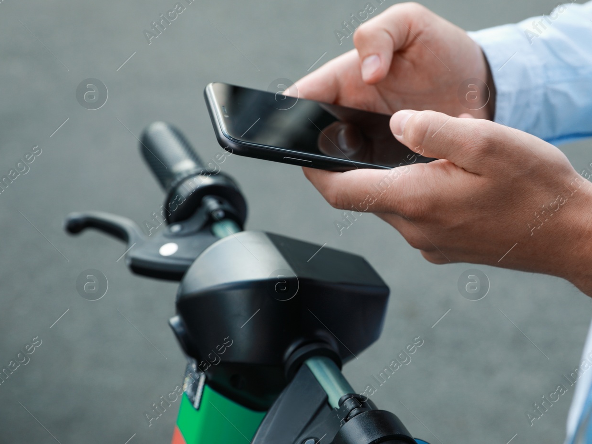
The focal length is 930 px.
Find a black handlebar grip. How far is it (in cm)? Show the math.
Pixel: (168, 154)
Edges: (147, 127), (187, 176)
Span in the image = sqrt((187 - 147)^2 + (176 - 127)^2) = 63 px
Physical span: about 4.2 cm
Distance = focal length * physical span / span in the image = 930 * 4.2 / 63 = 62.0 cm
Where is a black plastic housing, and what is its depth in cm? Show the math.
Pixel: (275, 310)
Edges: (174, 328), (388, 287)
Span in the image = sqrt((388 - 174)^2 + (328 - 287)^2) = 218 px
Physical span: about 11.4 cm
Distance = focal length * physical span / span in the image = 930 * 11.4 / 218 = 48.6 cm
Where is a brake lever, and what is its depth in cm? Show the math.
Pixel: (155, 247)
Edges: (65, 226), (205, 249)
Span in the image = sqrt((205 - 65)^2 + (249 - 226)^2) = 142 px
Physical span: about 8.6 cm
Distance = focal length * physical span / span in the image = 930 * 8.6 / 142 = 56.3 cm
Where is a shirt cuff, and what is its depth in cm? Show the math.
Pixel: (510, 72)
Edges: (500, 26), (522, 129)
Span in the image = sqrt((522 - 500)^2 + (129 - 26)^2) = 105 px
Physical span: about 7.2 cm
Distance = focal length * physical span / span in the image = 930 * 7.2 / 105 = 63.8 cm
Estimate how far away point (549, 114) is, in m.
0.65
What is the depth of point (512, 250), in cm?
49.9
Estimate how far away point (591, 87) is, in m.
0.64
